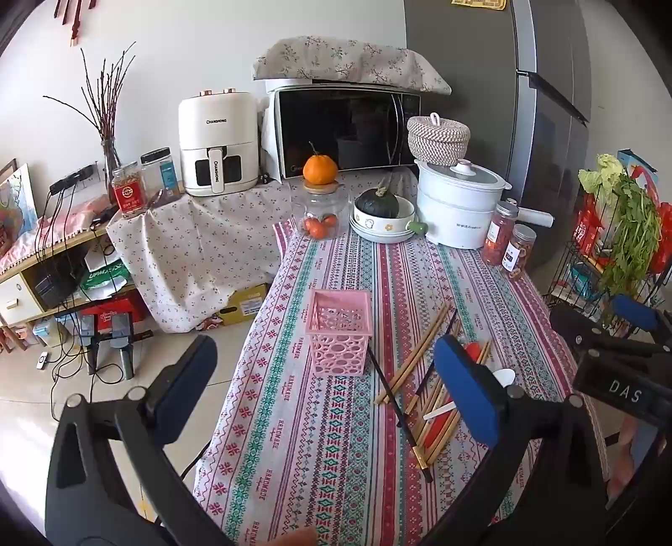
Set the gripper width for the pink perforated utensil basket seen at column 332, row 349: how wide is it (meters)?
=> Approx. 0.073 meters
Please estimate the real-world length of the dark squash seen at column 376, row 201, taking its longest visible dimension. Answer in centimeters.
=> Approx. 10.2 centimeters
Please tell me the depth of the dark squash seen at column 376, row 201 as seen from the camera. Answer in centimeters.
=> Approx. 56.8 centimeters
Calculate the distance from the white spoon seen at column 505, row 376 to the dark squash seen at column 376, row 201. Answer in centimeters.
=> Approx. 44.2 centimeters
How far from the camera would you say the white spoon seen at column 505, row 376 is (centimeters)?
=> Approx. 28.2 centimeters
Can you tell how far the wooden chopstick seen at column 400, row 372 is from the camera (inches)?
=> Approx. 12.8 inches
